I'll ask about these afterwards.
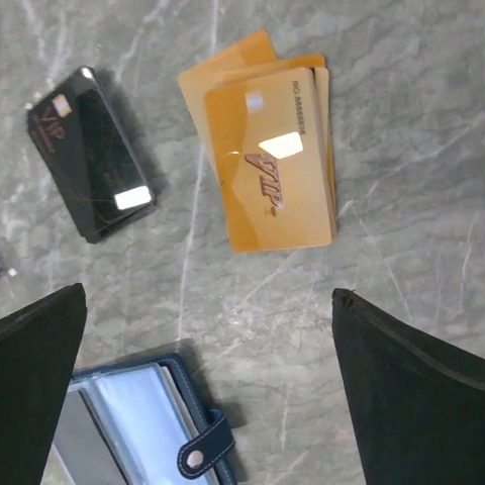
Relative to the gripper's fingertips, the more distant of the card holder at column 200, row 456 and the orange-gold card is the card holder.
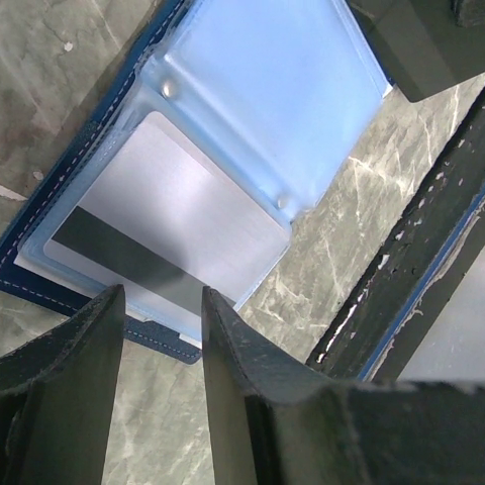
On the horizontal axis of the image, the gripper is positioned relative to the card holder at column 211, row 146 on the left.
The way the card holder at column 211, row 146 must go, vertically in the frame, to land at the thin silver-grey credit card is down.
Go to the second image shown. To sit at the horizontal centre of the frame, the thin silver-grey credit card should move right.
